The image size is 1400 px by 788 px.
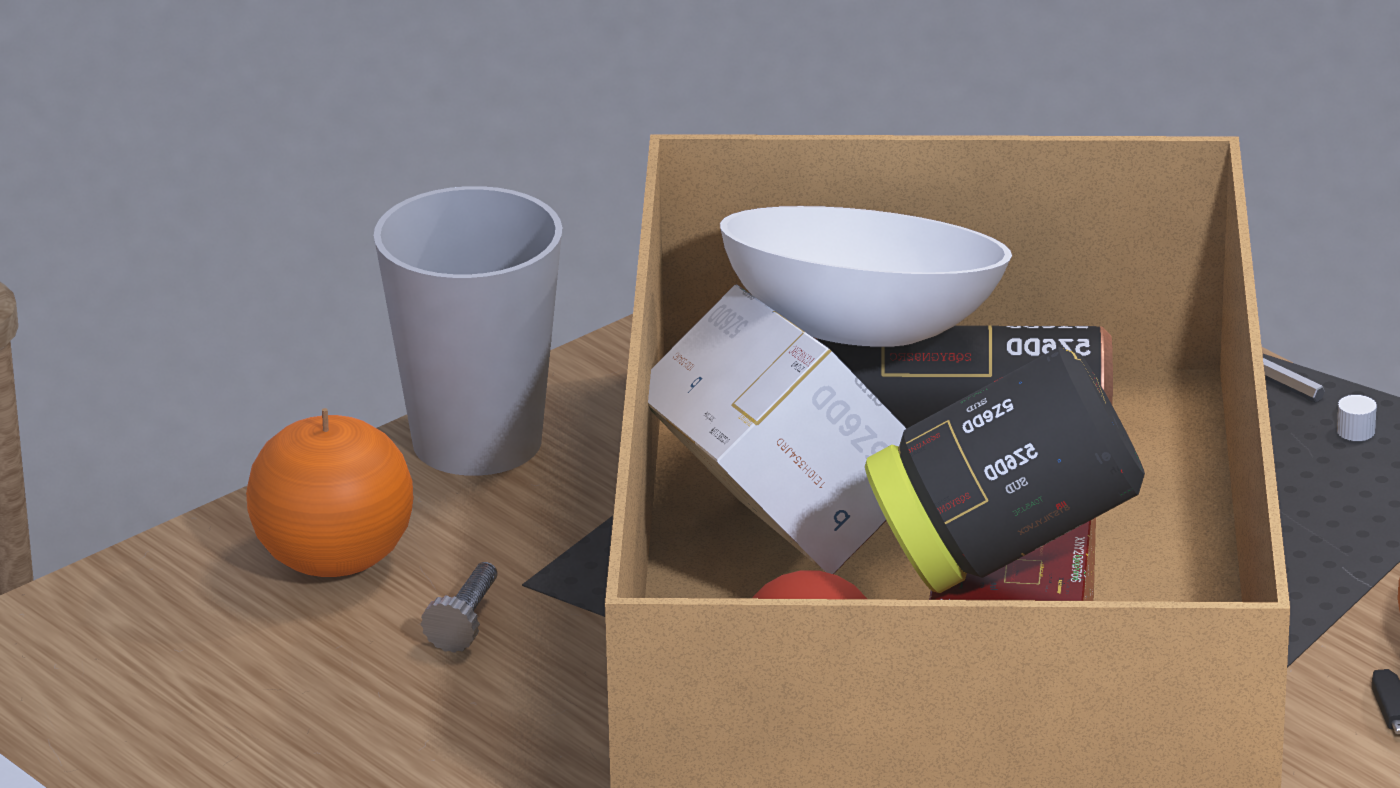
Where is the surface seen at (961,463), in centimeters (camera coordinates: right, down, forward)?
(10.2, 2.7, 203.1)

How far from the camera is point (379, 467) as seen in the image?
2.203 metres

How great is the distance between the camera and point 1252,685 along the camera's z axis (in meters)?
1.998

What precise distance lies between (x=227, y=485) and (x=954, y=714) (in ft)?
6.951

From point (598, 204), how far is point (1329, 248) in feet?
2.037

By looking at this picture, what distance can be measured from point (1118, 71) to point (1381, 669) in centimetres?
253.9

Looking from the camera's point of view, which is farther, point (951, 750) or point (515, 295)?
point (515, 295)

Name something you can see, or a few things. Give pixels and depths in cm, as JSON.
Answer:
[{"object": "cap", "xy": [1356, 418], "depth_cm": 230.7}, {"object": "bowl", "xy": [857, 297], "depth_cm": 218.9}]

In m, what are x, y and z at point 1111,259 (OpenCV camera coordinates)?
(0.184, -0.060, 2.335)

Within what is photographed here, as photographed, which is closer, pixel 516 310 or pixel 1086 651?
pixel 1086 651

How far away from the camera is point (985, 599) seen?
206.8cm

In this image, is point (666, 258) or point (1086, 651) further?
point (666, 258)

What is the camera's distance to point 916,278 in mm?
2186

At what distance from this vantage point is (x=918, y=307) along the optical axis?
2196mm

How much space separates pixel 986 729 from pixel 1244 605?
4.43 inches

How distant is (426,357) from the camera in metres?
2.268

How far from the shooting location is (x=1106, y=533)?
224.5 centimetres

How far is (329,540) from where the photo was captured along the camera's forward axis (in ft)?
7.206
